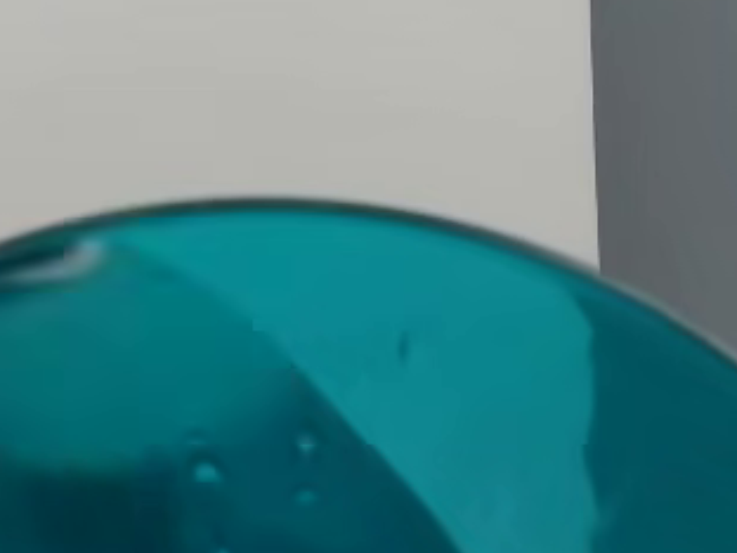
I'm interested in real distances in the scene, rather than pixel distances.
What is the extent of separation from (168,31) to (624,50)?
0.33 meters

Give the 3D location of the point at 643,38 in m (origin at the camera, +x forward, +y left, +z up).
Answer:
(0.621, -0.115, 0.101)

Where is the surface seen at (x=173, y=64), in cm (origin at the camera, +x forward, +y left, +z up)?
(33.4, 4.6, 5.0)

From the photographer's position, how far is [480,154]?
1.398 ft

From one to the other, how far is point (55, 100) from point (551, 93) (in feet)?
0.67

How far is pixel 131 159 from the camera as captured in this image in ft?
1.04

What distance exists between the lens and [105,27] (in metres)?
0.32

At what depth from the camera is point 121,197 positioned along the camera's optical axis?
313 millimetres

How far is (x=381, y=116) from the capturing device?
0.39m

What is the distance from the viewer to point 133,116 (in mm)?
321

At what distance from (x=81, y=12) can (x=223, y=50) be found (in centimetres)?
4.4

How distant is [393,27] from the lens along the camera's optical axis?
0.41 meters

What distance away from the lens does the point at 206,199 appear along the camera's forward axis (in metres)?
0.33

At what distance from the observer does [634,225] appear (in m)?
0.61

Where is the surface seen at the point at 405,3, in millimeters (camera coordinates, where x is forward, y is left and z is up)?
(412, -10, 78)
